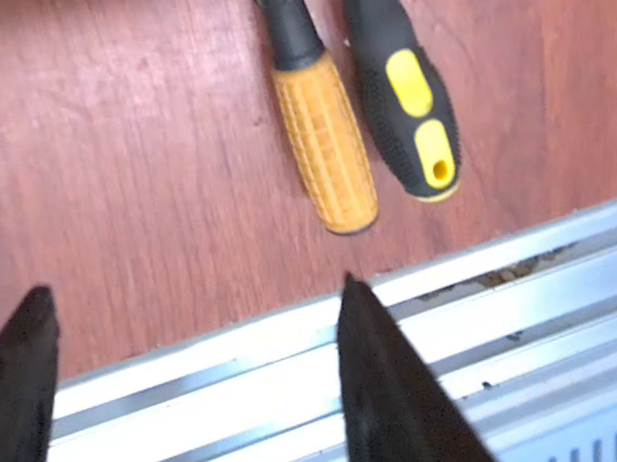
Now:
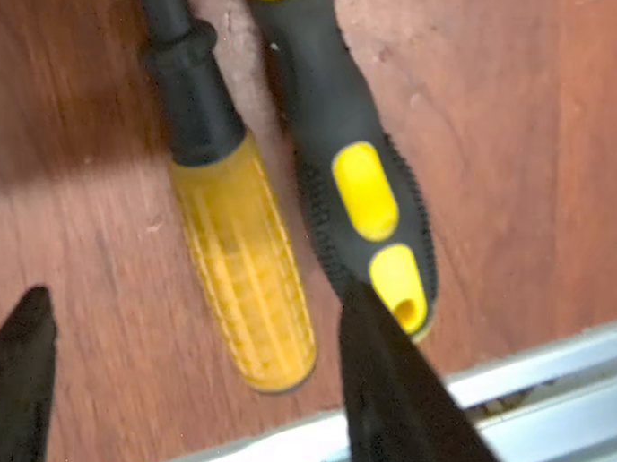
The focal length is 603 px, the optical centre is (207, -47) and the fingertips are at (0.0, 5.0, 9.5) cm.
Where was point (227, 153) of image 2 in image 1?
[313, 62]
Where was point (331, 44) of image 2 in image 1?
out of view
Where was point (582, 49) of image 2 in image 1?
out of view
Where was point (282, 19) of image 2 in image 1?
out of view
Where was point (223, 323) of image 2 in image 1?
[314, 183]
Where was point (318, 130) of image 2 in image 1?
[375, 43]
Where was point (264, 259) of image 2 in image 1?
[342, 133]
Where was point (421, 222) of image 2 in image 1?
[448, 109]
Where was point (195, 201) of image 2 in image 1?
[293, 93]
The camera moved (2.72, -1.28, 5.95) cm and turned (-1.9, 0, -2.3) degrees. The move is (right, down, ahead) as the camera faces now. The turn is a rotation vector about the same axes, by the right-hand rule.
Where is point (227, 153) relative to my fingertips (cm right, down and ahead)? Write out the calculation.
Same point in image 1: (313, 62)
Lens distortion: small
Corrected for the turn = (313, 62) rotated by (1.9, 0, 2.3) degrees = (308, 46)
Parallax in y = 46 - 153 = -107 px
Pixels from centre = 46 - (-47) = 93 px
Depth = (focal length * move down - pixels from centre * move ahead) / parallax = (603 * (-1.28) - 93 * 5.95) / (-107) = (-771.84 - 553.35) / (-107) = -1325.19 / (-107) = 12.4 cm
Right of the camera ≈ 0.4 cm
Down from the camera ≈ 3.8 cm
From the fingertips = (right, down, depth) - fingertips = (0.4, 3.8, 12.4) - (0.0, 5.0, 9.5) = (0.4, -1.2, 2.9) cm
Between the fingers? no
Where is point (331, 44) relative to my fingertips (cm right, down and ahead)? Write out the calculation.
Same point in image 1: out of view, so can't triangulate
Depth ≈ 12.3 cm
Right of the camera ≈ 2.5 cm
Down from the camera ≈ 1.7 cm
From the fingertips = (right, down, depth) - fingertips = (2.5, 1.7, 12.3) - (0.0, 5.0, 9.5) = (2.5, -3.3, 2.8) cm
Between the fingers? no
